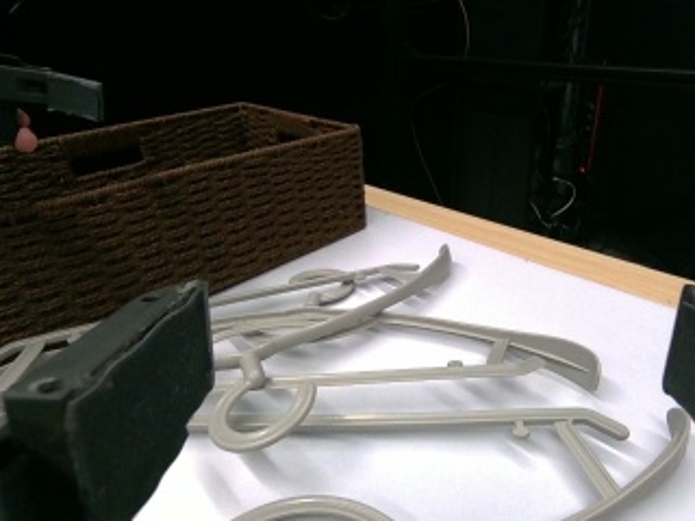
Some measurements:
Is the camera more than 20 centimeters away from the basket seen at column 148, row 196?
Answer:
Yes.
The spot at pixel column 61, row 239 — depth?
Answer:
36.9 centimeters.
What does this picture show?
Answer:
Several light grey hangers lie on a white surface beside a brown woven basket, with dark gripper fingers at the edges of the view.
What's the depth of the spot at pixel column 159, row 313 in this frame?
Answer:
6.8 centimeters.
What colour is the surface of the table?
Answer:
White
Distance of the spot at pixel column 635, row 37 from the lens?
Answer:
128.4 centimeters.
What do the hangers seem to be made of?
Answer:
Plastic
